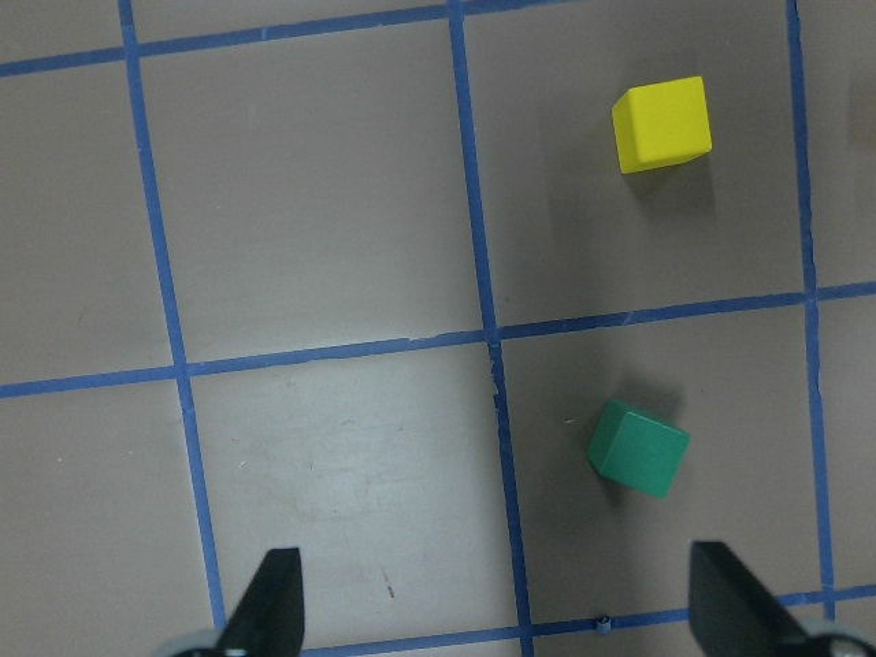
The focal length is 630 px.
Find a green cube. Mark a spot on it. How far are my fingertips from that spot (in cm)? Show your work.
Where the fingertips would meet: pixel (490, 558), depth ≈ 16.0 cm
Green cube: pixel (637, 451), depth ≈ 44.7 cm
Forward = object depth − fingertip depth = 44.7 − 16.0 = 28.7 cm
Right of the fingertips ≈ 12.5 cm
Down from the fingertips ≈ 2.9 cm
Distance = √(forward² + right² + down²) = √(28.7² + 12.5² + 2.9²) = 31.4 cm
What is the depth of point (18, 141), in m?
0.472
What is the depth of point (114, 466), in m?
0.495
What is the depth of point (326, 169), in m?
0.472
